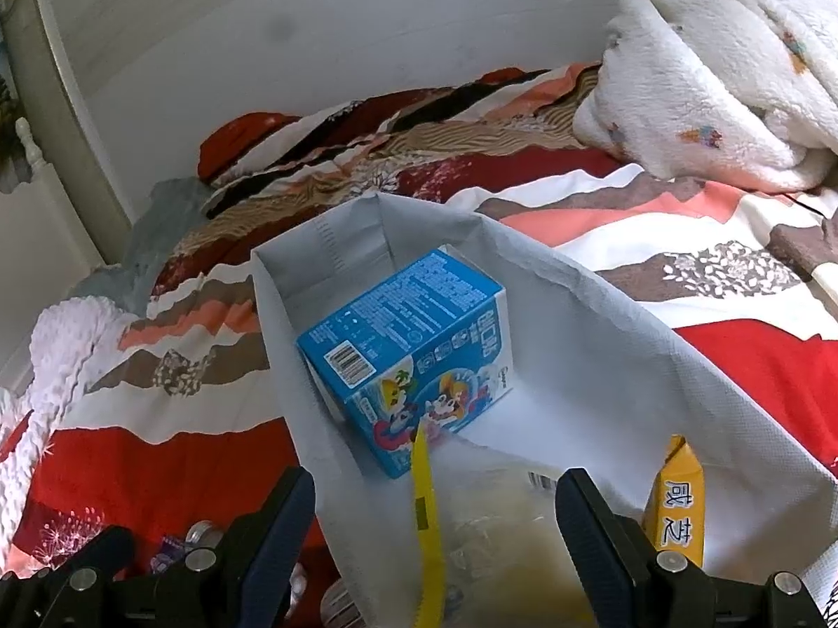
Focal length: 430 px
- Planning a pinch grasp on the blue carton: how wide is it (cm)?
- 10.1 centimeters
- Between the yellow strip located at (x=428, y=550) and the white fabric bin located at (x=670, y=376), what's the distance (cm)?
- 12.2 centimeters
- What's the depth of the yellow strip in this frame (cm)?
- 15.1 centimeters
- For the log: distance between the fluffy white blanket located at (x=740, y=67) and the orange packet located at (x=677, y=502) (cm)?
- 41.5 centimeters
